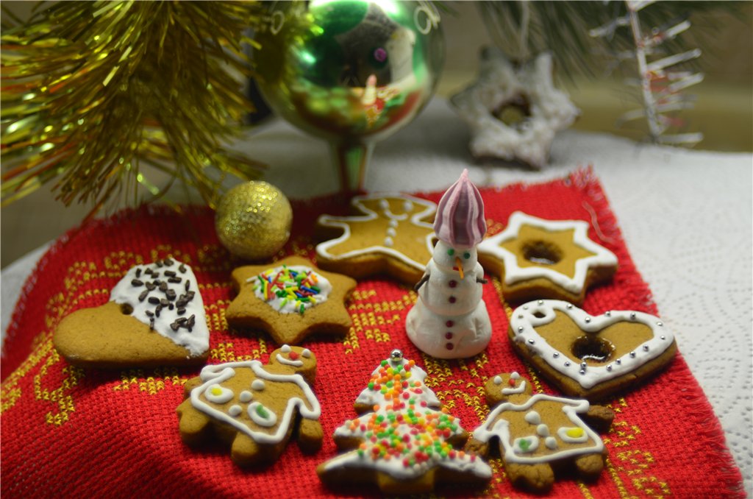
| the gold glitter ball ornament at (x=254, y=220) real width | 36 mm |
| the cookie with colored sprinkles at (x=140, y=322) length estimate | 63 mm |
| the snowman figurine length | 78 mm |
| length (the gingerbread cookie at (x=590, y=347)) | 69 mm |
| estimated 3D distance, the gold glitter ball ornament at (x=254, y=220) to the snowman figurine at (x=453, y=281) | 103 mm |
